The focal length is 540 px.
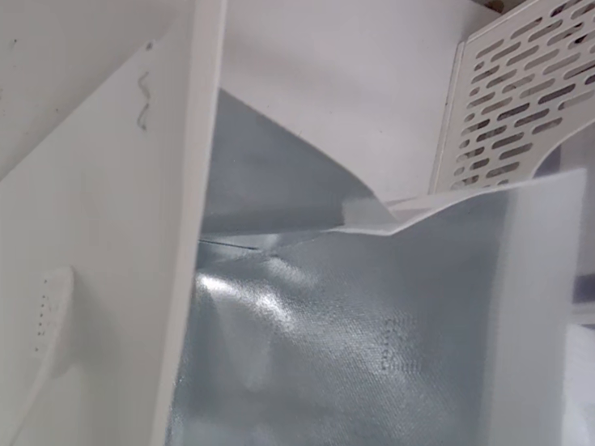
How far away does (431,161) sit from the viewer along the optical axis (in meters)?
0.55

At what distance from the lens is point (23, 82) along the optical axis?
1.178 ft

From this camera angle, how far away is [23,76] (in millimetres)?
360

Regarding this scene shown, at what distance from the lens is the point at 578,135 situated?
46.1cm

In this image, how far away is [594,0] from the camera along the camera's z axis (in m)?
0.48

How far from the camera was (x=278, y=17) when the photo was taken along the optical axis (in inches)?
19.24

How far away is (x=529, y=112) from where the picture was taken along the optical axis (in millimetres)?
488

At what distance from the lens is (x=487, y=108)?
0.53 meters

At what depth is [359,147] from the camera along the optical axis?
50.6cm
